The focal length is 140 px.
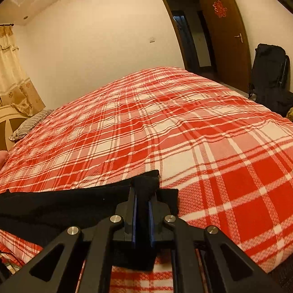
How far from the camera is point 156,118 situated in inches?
15.11

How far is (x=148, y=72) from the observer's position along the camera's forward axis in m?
1.193

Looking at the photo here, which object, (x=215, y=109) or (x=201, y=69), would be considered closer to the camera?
(x=215, y=109)

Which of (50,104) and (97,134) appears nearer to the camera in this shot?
(97,134)

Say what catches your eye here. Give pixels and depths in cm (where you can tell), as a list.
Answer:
- black bag [270,72]
- striped pillow [30,122]: 116.2 cm

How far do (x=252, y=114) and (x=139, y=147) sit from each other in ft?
0.845

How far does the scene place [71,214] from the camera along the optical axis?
126 mm

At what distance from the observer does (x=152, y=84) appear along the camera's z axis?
74.4 centimetres

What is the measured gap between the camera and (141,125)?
378mm

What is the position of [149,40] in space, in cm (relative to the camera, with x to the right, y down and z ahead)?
(6.4, -173.7, 179.1)

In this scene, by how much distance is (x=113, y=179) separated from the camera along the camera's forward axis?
212 mm

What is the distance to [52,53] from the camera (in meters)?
1.591

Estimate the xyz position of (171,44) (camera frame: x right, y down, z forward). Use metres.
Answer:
(0.443, -1.717, 1.846)

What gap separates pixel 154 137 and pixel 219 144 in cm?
14.4

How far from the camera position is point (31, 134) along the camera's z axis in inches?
35.18

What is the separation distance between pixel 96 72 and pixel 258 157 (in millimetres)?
2454

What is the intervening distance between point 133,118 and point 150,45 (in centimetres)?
210.2
